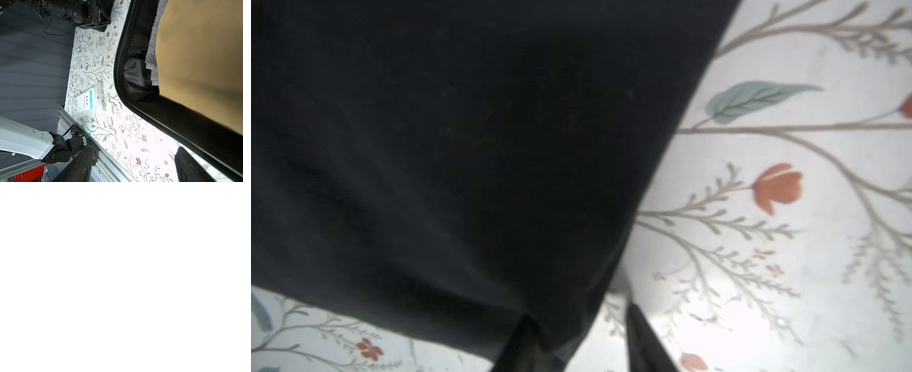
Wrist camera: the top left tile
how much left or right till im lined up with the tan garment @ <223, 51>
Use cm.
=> right 9.3 cm
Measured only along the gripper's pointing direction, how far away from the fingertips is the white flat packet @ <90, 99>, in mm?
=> 292 mm
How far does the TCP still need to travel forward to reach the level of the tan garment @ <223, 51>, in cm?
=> 5.7 cm
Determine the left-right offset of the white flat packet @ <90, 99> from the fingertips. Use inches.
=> left 6.1 in
